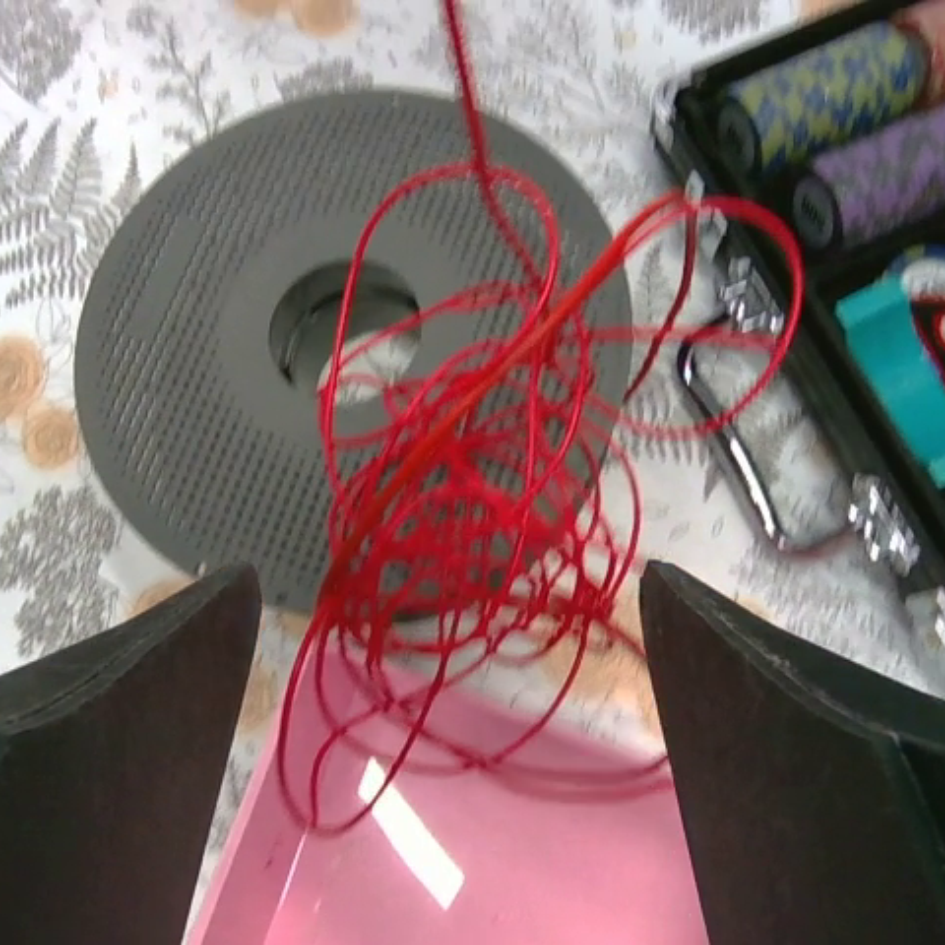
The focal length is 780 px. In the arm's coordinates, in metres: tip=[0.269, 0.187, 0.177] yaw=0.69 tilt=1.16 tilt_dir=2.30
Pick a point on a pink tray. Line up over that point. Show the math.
Pink tray: pixel (475, 867)
Where the gripper would land: (492, 642)
Error right in the picture ≈ -0.008 m
Error up in the picture ≈ -0.080 m
Picture right, in the arm's axes = (cos(yaw), sin(yaw)) = (cos(0.69), sin(0.69)) = (0.771, 0.637)
Picture up, in the arm's axes = (-sin(yaw), cos(yaw)) = (-0.637, 0.771)
Move = error right * picture right + error up * picture up = -0.008 * (0.771, 0.637) + (-0.080) * (-0.637, 0.771) = (0.045, -0.067) m
Goal = tip + move = (0.269, 0.187) + (0.045, -0.067) = (0.314, 0.120) m
Length of the move = sqrt(0.045^2 + (-0.067)^2) = 0.081 m
Lined up before the move (within 0.02 m)? 0.081 >= 0.02, so no
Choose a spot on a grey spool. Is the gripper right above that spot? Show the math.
Grey spool: pixel (199, 335)
Where the gripper would land: (492, 642)
Error right in the picture ≈ -0.100 m
Error up in the picture ≈ 0.103 m
Picture right, in the arm's axes = (cos(yaw), sin(yaw)) = (cos(0.69), sin(0.69)) = (0.771, 0.637)
Picture up, in the arm's axes = (-sin(yaw), cos(yaw)) = (-0.637, 0.771)
Move = error right * picture right + error up * picture up = -0.100 * (0.771, 0.637) + 0.103 * (-0.637, 0.771) = (-0.143, 0.016) m
Goal = tip + move = (0.269, 0.187) + (-0.143, 0.016) = (0.126, 0.203) m
Length of the move = sqrt((-0.143)^2 + 0.016^2) = 0.144 m
Lined up (within 0.02 m)? 0.144 >= 0.02, so no
